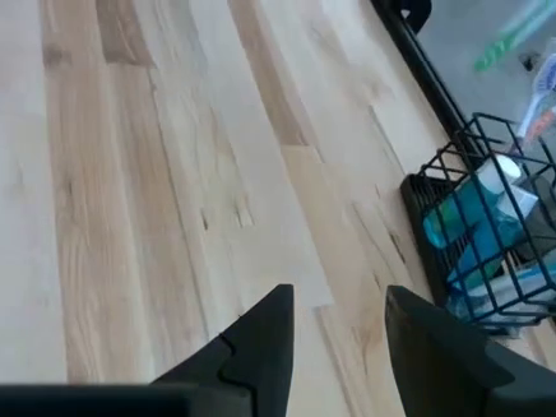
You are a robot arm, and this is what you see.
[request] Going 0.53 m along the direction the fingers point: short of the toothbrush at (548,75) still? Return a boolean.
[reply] False
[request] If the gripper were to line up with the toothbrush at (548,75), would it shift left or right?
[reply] Right.
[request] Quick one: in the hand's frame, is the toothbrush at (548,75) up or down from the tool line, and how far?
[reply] 0.056 m up.
